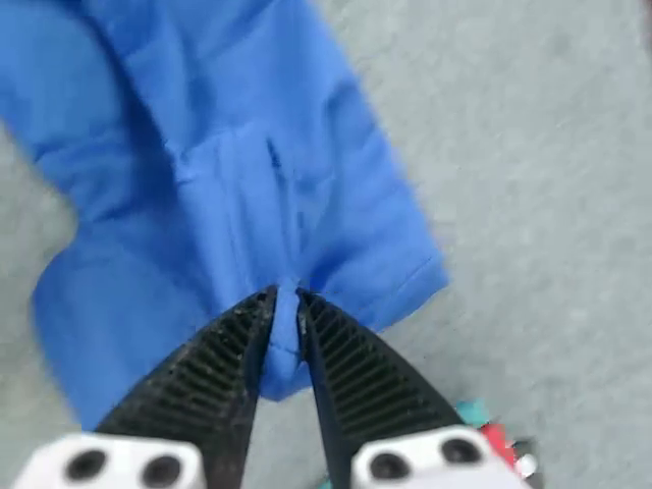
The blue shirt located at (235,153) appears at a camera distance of 25.0 centimeters.
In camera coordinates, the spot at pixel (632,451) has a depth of 36.5 centimeters.
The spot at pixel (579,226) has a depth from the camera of 31.7 centimeters.
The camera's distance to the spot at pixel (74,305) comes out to 24.7 centimeters.
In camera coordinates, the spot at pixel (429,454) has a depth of 7.5 centimeters.
